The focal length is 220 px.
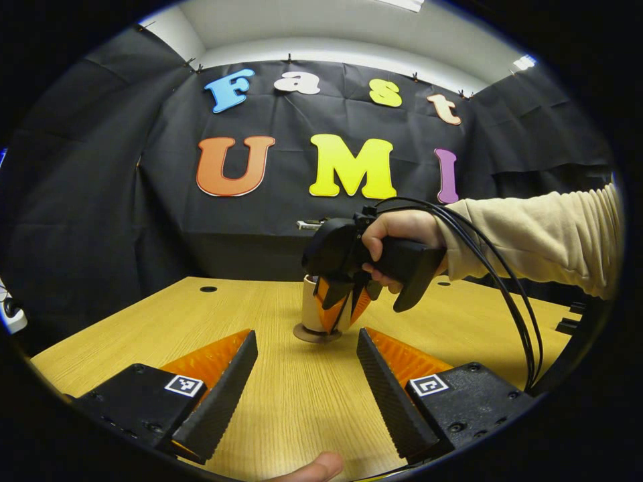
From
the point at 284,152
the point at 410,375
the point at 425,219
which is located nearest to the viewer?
the point at 410,375

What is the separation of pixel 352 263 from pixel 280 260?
48.5cm

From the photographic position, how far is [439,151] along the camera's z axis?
805mm

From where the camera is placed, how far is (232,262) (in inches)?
26.41

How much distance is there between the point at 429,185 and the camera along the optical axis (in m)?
0.803

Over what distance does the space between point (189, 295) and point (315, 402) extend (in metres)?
0.450

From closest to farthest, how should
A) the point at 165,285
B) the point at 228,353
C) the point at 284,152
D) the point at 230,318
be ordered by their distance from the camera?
1. the point at 228,353
2. the point at 230,318
3. the point at 165,285
4. the point at 284,152

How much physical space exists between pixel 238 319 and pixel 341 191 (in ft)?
1.926

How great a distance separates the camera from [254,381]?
0.194 metres

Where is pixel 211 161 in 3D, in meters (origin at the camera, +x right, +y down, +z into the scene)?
(-0.386, -0.328, 0.644)

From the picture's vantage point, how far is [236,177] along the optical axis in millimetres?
667

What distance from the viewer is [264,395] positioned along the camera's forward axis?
17.0 cm

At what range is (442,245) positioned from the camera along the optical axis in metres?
0.198

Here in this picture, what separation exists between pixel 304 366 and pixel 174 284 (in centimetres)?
51.5

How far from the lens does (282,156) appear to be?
71.3 cm

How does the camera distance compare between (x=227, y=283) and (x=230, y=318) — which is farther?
(x=227, y=283)

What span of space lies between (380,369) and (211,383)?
89 millimetres

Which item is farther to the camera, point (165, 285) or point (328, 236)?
point (165, 285)

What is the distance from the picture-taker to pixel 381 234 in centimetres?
22.6

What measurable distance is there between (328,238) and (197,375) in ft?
0.635

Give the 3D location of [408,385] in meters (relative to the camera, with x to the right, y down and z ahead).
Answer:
(0.040, 0.073, 0.069)

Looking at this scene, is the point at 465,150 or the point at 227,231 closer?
the point at 227,231

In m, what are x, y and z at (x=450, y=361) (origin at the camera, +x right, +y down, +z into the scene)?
(0.198, 0.203, 0.229)
